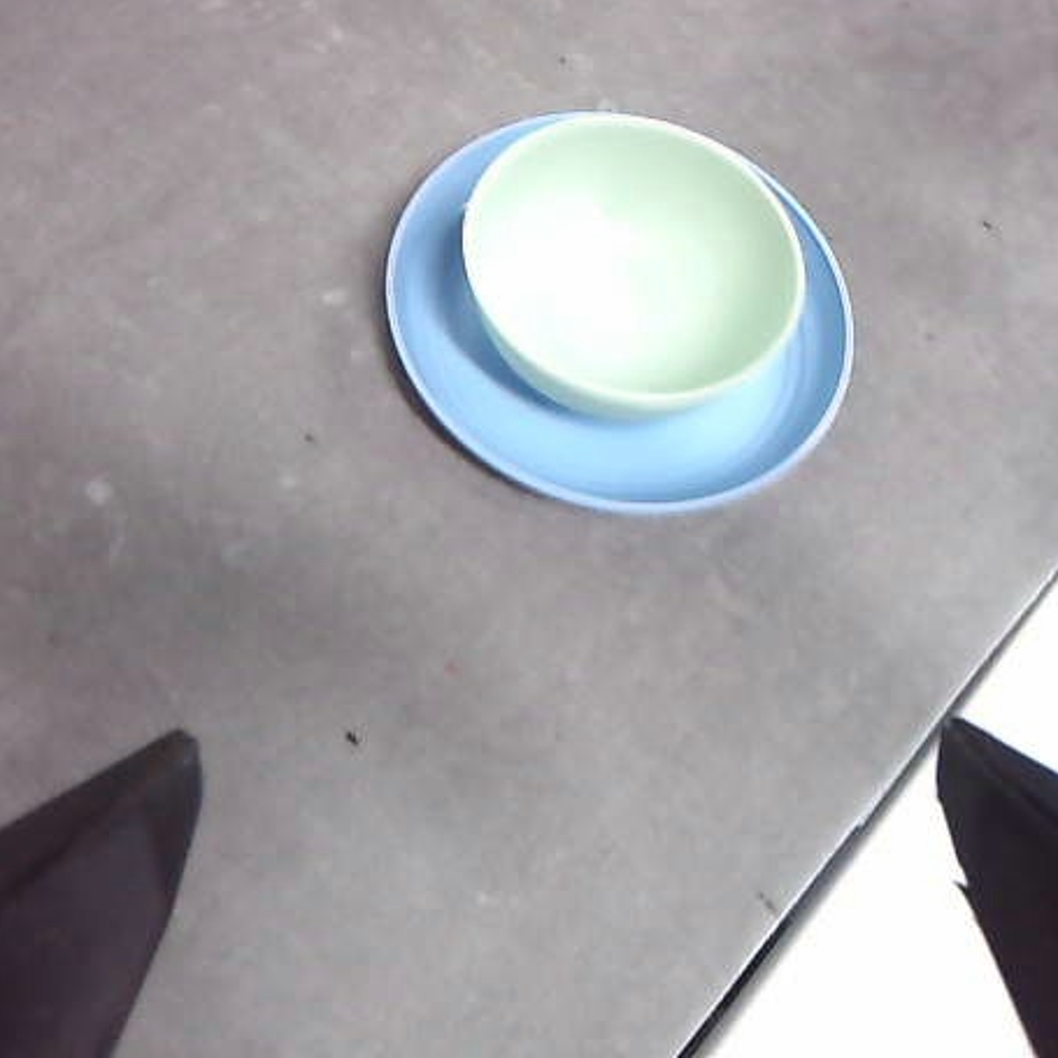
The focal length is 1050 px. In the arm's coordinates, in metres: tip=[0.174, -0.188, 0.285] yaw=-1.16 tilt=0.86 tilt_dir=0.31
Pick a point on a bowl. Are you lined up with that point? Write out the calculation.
Bowl: at (631, 254)
Spot straight below the gripper: (486, 964)
Error right in the picture ≈ 0.055 m
Error up in the picture ≈ 0.301 m
Picture right, in the arm's axes = (cos(yaw), sin(yaw)) = (cos(-1.16), sin(-1.16)) = (0.399, -0.917)
Picture up, in the arm's axes = (-sin(yaw), cos(yaw)) = (0.917, 0.399)
Move = error right * picture right + error up * picture up = 0.055 * (0.399, -0.917) + 0.301 * (0.917, 0.399) = (0.298, 0.070) m
Target = tip + move = (0.174, -0.188) + (0.298, 0.070) = (0.472, -0.118) m
Distance to move = sqrt(0.298^2 + 0.070^2) = 0.306 m
Lined up (within 0.02 m)? 0.306 >= 0.02, so no
